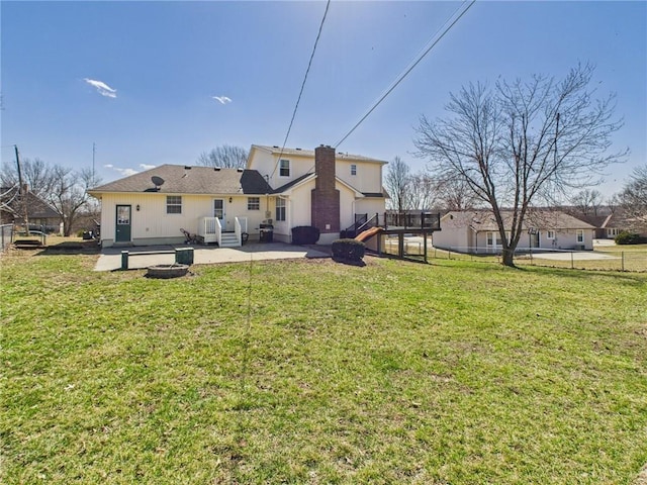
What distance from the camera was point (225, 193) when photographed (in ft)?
57.1

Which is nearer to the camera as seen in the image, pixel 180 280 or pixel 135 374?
pixel 135 374

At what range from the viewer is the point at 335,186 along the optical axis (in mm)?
17484

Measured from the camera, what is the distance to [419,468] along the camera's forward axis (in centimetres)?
248

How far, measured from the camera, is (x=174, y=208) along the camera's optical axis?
16.5 metres

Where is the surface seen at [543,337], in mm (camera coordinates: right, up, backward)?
(3850, -1673, -5344)

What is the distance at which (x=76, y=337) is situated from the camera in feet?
14.8

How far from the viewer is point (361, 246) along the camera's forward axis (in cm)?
1230

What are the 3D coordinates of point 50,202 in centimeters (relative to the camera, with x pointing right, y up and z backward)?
(-3629, 530, -4050)

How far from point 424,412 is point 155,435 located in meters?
2.61

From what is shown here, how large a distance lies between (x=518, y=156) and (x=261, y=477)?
19639mm

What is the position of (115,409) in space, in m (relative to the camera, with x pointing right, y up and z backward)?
(-2.08, -1.67, -3.05)

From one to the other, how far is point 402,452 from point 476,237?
3197cm

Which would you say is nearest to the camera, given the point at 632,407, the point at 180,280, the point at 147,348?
the point at 632,407

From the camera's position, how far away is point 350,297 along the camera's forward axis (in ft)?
23.8

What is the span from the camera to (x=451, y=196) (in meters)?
19.1

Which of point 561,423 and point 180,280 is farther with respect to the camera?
point 180,280

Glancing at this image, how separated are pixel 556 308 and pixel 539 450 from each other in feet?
18.9

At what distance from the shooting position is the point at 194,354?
425cm

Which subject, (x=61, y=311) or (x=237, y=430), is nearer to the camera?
(x=237, y=430)

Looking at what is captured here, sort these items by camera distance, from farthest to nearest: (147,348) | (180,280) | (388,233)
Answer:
(388,233) → (180,280) → (147,348)

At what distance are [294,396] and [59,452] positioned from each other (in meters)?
2.06

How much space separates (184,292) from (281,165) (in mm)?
14181
